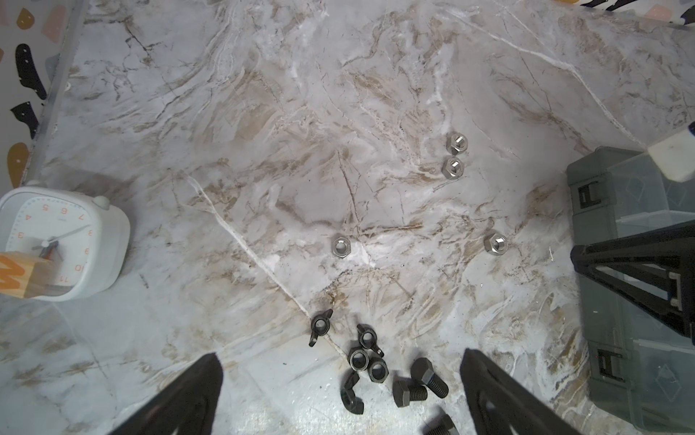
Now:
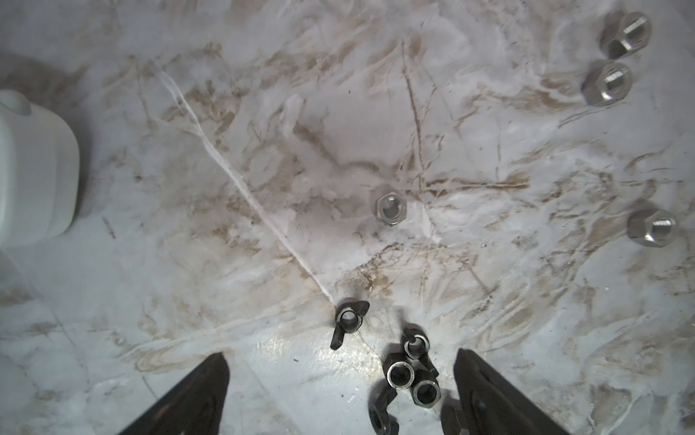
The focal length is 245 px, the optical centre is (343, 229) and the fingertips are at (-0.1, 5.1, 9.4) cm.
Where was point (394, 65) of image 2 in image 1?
[334, 164]
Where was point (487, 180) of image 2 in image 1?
[398, 225]
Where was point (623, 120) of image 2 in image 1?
[467, 185]
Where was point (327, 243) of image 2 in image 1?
[301, 275]
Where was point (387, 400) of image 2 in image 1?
[352, 382]
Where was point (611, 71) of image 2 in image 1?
[452, 161]
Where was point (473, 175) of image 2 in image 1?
[389, 223]
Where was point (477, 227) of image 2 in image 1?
[396, 254]
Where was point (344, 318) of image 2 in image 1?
[317, 326]
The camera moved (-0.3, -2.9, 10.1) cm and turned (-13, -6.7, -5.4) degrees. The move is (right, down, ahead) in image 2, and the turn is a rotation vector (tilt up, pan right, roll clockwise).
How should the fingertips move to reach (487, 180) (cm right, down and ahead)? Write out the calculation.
In image 1: (398, 225)
Lens distortion: small
Corrected for the turn = (398, 225) rotated by (13, 6.7, 5.4) degrees = (434, 174)
Shift in x = 434 - 487 = -53 px
Pixels from centre = 434 - 343 = 91 px
Depth = (focal length * move right - pixels from centre * move ahead) / shift = (245 * (-0.3) - 91 * 10.1) / (-53) = (-73.5 - 919.1) / (-53) = -992.6 / (-53) = 18.7 cm
Right of the camera ≈ 11.1 cm
Down from the camera ≈ -3.5 cm
From the fingertips = (right, down, depth) - fingertips = (11.1, -3.5, 18.7) - (-0.1, 5.1, 9.4) = (11.2, -8.6, 9.3) cm
Is that point where the fingertips would close? no
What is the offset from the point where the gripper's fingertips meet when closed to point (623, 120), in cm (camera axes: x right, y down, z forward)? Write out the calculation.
In image 1: (467, 185)
Lens distortion: small
Corrected for the turn = (467, 185) rotated by (13, 6.7, 5.4) degrees = (523, 134)
Shift in x = 523 - 623 = -100 px
Pixels from centre = 523 - 343 = 180 px
Depth = (focal length * move right - pixels from centre * move ahead) / shift = (245 * (-0.3) - 180 * 10.1) / (-100) = (-73.5 - 1818) / (-100) = -1891.5 / (-100) = 18.9 cm
Right of the camera ≈ 21.7 cm
Down from the camera ≈ -7.9 cm
From the fingertips = (right, down, depth) - fingertips = (21.7, -7.9, 18.9) - (-0.1, 5.1, 9.4) = (21.8, -13.0, 9.5) cm
Is that point where the fingertips would close? no
